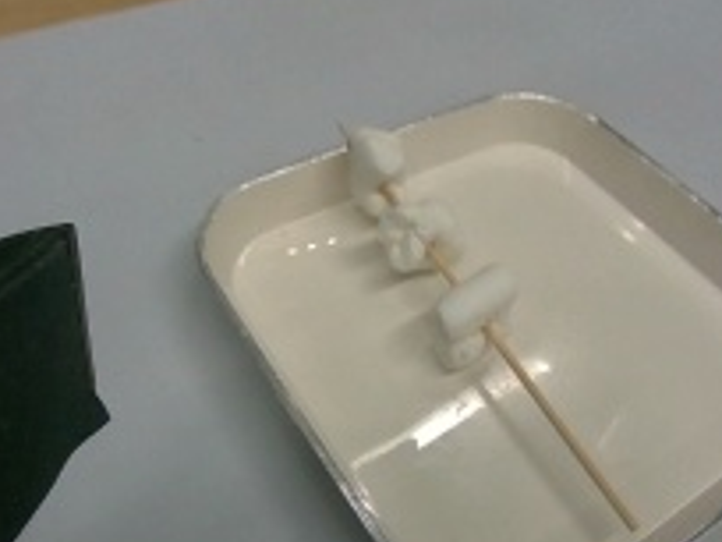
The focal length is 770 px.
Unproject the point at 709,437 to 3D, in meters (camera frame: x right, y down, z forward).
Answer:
(0.094, 0.045, 0.206)

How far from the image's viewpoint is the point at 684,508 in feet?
0.626

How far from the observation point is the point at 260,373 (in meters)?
0.212

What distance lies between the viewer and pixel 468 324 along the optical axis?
211 mm

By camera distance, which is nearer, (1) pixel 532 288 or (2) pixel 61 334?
(2) pixel 61 334

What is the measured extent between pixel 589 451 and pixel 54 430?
153mm

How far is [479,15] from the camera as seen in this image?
342 millimetres

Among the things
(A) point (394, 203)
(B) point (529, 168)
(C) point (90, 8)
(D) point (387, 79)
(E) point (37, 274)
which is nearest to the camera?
(E) point (37, 274)

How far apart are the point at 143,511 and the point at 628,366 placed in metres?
0.135

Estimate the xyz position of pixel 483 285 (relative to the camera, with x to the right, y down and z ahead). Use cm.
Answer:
(3.4, 0.4, 21.4)

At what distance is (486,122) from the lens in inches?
10.64

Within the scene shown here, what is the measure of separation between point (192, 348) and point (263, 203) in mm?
50

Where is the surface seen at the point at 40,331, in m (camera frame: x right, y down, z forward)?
(-0.033, 0.006, 0.080)

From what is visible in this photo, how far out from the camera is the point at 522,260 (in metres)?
0.243

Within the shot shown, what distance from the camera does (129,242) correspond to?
0.783 ft

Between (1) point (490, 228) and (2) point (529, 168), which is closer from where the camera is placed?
(1) point (490, 228)

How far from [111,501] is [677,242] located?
0.184 metres

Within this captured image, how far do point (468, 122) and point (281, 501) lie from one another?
5.69 inches

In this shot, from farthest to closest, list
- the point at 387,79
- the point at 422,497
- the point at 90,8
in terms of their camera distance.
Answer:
1. the point at 90,8
2. the point at 387,79
3. the point at 422,497

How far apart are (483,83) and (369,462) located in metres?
0.175

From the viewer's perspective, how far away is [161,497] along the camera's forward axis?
0.188 m

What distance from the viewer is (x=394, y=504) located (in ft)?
0.616

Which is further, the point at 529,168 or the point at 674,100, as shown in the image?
the point at 674,100
